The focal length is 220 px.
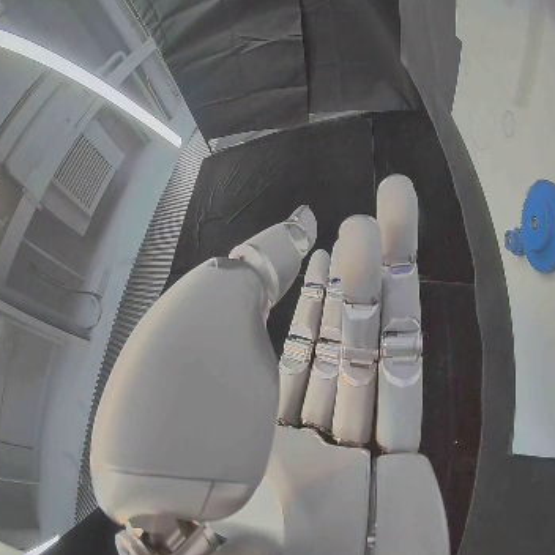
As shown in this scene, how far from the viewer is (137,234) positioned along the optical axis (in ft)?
4.372

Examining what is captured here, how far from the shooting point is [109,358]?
3.135 feet

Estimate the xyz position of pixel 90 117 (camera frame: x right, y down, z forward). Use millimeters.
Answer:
(-1272, -950, 1004)

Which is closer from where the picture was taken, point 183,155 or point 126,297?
point 126,297

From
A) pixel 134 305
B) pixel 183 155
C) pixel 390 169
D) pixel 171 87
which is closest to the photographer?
pixel 390 169

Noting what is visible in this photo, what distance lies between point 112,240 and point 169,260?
0.799 metres

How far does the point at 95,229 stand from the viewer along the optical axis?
1409 millimetres

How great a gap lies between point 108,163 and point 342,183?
1.914 meters

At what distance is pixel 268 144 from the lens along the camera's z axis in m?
1.184

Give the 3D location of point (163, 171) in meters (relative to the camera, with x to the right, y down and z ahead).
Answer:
(-0.956, -0.751, 1.599)

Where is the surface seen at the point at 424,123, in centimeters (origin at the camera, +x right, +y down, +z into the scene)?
(78.0, -65.7, 89.3)

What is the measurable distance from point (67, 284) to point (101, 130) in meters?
1.107

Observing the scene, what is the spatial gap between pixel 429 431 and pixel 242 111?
1.501 m

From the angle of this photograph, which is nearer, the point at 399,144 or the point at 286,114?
the point at 399,144

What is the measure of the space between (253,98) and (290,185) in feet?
1.667

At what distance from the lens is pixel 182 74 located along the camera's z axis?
0.935 m

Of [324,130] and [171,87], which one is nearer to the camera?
[324,130]

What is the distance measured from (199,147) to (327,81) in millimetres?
1045

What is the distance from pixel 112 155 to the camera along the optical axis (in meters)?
1.484

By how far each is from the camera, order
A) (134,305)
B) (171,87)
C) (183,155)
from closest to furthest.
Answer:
(134,305)
(183,155)
(171,87)

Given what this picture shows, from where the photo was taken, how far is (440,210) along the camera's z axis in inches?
28.70

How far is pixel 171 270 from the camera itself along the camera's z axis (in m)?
1.043

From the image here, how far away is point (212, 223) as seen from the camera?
3.512 ft
